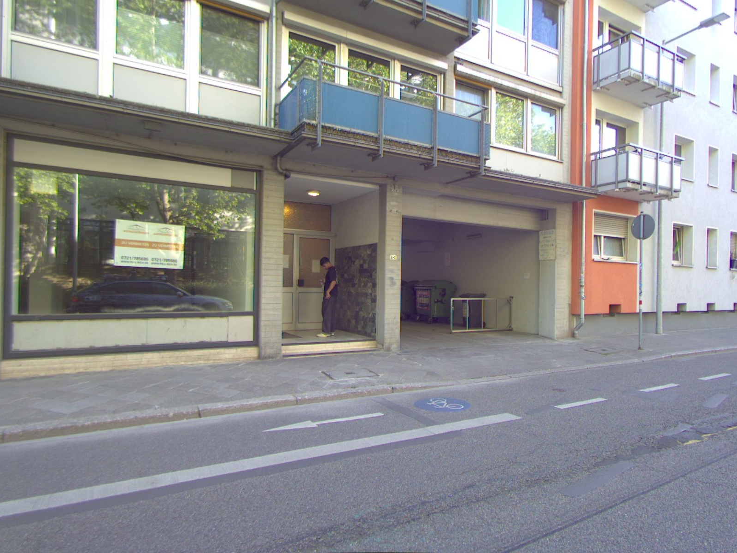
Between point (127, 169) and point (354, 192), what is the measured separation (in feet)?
15.6

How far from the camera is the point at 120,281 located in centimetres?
1953

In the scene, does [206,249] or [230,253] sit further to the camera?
[206,249]

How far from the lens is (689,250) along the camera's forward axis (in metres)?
15.0

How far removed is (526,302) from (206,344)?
29.2 feet

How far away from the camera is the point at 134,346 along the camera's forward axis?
7.32 m

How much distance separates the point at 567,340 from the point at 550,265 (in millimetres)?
1989

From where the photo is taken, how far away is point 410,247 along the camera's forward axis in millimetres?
18206

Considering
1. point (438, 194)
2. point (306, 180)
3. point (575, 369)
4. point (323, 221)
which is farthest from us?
point (323, 221)

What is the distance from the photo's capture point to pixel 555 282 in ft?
39.4

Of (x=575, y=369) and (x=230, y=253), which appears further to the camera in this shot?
(x=230, y=253)

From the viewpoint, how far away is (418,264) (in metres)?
17.8

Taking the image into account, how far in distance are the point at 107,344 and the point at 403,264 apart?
42.1 feet

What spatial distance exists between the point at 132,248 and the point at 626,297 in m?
12.9

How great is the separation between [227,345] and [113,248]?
2323 millimetres

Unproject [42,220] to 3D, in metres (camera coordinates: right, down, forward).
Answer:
(-7.71, -1.27, 11.01)

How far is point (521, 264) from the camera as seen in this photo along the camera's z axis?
13112mm

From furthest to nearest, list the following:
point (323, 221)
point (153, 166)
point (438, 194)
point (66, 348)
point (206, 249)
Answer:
1. point (206, 249)
2. point (323, 221)
3. point (438, 194)
4. point (153, 166)
5. point (66, 348)

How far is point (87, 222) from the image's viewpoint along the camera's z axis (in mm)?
17274

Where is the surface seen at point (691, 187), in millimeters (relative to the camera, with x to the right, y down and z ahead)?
(10909, -2880, 14972)

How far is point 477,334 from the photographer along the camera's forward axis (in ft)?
38.1

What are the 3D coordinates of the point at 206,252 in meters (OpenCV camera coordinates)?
(-4.57, -0.66, 12.97)

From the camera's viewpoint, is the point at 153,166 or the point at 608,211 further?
the point at 608,211
